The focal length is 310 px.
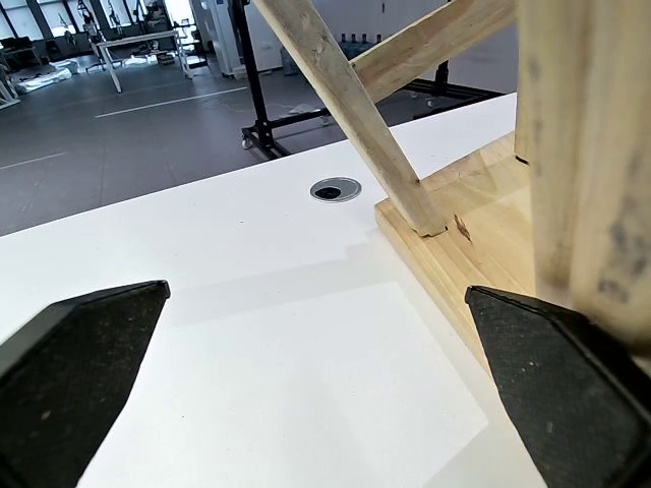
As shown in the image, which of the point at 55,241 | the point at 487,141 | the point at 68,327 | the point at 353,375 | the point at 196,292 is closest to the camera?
the point at 68,327

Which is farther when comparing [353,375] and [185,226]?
[185,226]

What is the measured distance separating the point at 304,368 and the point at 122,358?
120mm

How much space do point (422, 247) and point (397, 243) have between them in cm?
2.5

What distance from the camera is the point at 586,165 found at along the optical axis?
0.081 meters

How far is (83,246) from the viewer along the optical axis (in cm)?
30.5

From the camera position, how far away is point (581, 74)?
75mm

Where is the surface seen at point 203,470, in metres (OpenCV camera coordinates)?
(-0.059, 0.099, 0.149)

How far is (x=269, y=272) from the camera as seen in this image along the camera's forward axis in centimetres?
25.3

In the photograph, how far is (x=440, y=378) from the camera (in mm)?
173

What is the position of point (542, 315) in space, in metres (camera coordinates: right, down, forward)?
(0.046, 0.011, 0.066)

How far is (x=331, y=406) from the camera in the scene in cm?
16.7

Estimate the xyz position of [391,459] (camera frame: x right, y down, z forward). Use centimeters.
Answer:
(3.1, 9.0, 14.5)

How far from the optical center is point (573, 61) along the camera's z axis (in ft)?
0.251

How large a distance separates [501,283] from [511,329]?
0.139 metres

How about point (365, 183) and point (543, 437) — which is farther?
point (365, 183)

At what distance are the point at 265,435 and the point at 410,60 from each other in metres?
0.257

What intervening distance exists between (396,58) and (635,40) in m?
0.185

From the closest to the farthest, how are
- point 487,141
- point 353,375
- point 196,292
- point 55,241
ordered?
1. point 353,375
2. point 196,292
3. point 55,241
4. point 487,141

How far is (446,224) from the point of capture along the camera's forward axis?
23.8cm

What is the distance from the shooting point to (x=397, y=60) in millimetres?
217

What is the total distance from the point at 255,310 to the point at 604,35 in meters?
0.210

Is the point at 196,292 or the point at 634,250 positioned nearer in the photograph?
the point at 634,250
